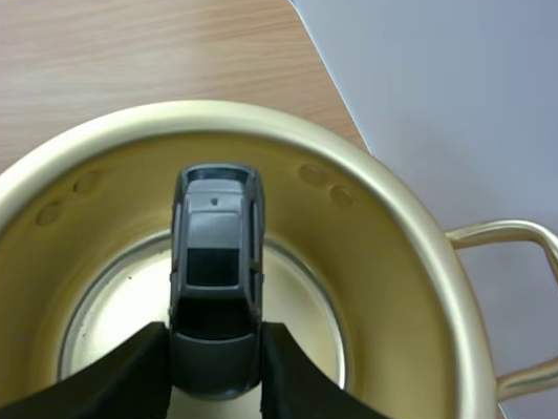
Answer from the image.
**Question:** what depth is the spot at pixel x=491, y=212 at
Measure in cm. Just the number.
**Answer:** 17.2

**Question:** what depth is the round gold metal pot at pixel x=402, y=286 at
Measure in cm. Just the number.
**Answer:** 14.5

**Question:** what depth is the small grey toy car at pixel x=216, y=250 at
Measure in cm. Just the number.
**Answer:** 10.5

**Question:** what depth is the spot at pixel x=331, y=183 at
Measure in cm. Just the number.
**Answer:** 15.2

